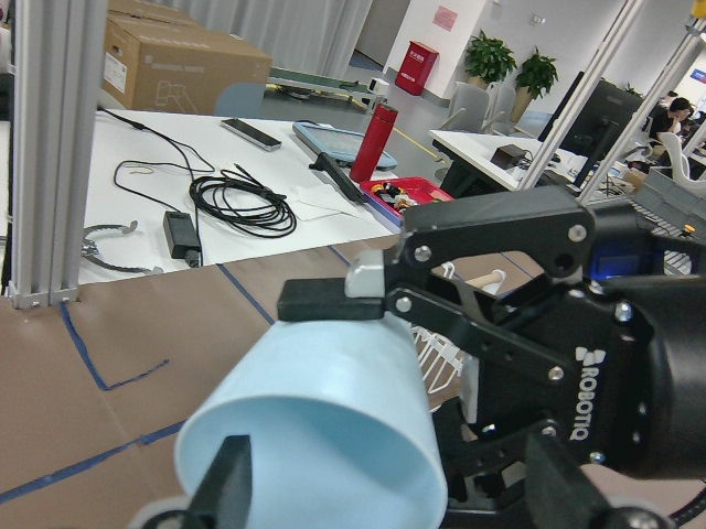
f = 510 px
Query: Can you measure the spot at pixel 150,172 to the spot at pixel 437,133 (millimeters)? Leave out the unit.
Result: 1510
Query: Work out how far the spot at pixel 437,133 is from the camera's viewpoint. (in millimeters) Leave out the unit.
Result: 2296
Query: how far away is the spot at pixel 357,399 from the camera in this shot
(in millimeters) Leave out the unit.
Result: 137
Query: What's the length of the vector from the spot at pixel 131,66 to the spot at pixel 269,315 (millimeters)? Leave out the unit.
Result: 2440
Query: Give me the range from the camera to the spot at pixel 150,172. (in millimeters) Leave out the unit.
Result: 1078
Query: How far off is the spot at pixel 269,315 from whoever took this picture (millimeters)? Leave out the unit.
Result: 736
